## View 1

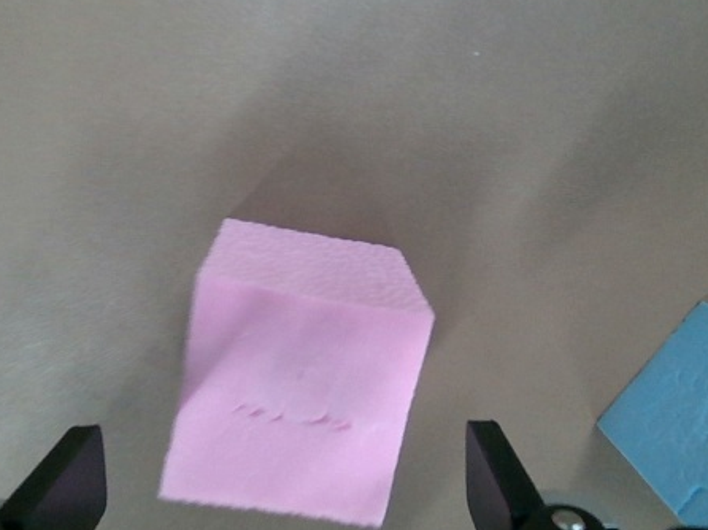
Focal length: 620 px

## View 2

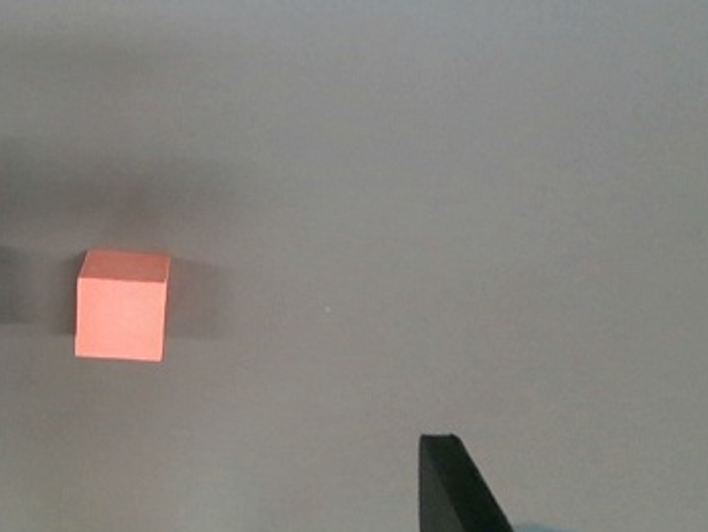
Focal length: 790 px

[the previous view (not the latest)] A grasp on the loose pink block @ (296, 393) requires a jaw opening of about 6 cm.
